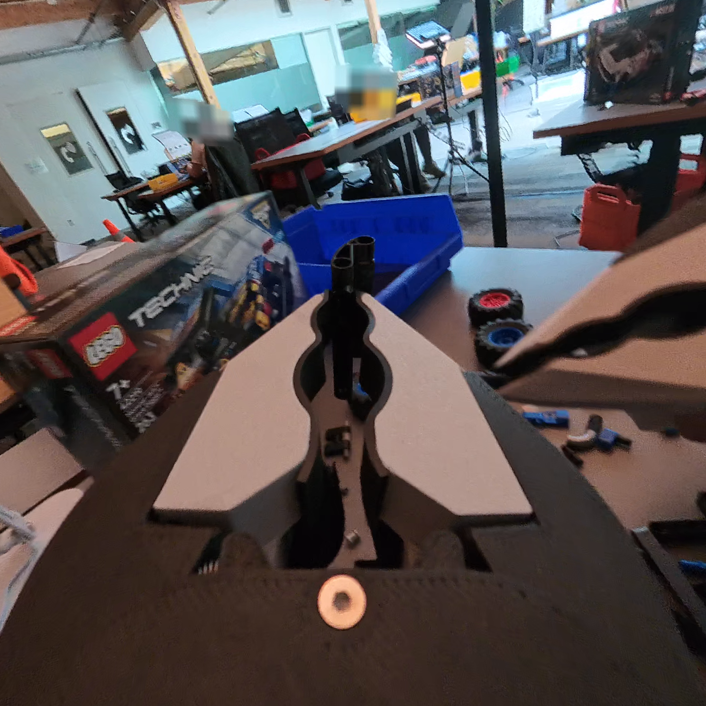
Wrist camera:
In this image, the depth of the black pole near 486,79 is roughly 120 centimeters.
The front-to-back separation from the black beam near 349,300 back to the point at 663,584 is 7 centimeters.
Of the point at 287,155 and the point at 551,177, the more distant from the viewpoint is the point at 551,177.
Between the point at 249,286 and the point at 546,212, the one closer to the camera is the point at 249,286.
The point at 260,183 appears at a camera distance of 293 centimeters.
In this image, the depth of the point at 642,112 is roughly 113 centimeters.
